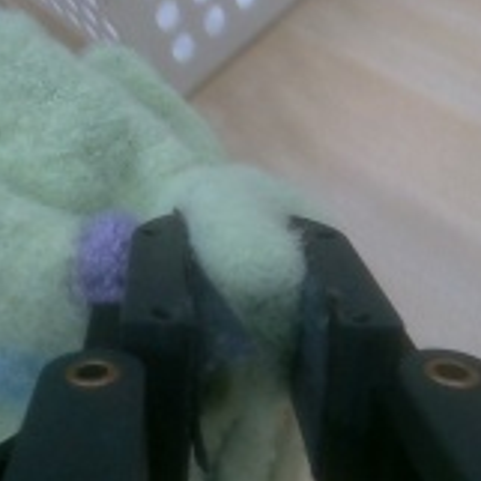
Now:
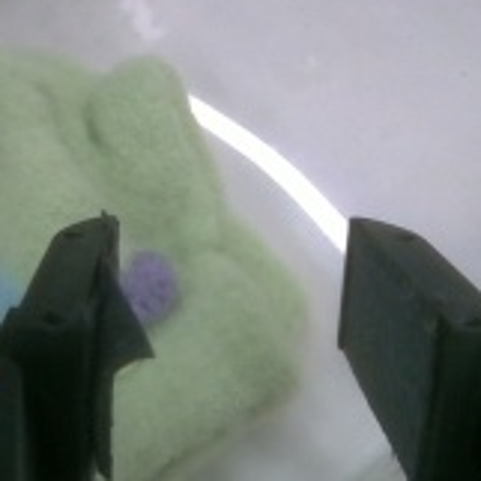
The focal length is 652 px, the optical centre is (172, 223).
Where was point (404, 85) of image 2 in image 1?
out of view
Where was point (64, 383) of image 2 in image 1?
on the gripper
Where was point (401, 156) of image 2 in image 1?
out of view
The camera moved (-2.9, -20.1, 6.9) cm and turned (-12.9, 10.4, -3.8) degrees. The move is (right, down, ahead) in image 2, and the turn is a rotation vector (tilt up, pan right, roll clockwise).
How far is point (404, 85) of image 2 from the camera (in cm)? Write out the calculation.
Match in image 1: out of view, so can't triangulate
Estimated depth: about 19.2 cm
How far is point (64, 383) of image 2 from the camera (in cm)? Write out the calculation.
Match in image 1: it moves with the camera, so can't triangulate
Estimated depth: about 7.1 cm
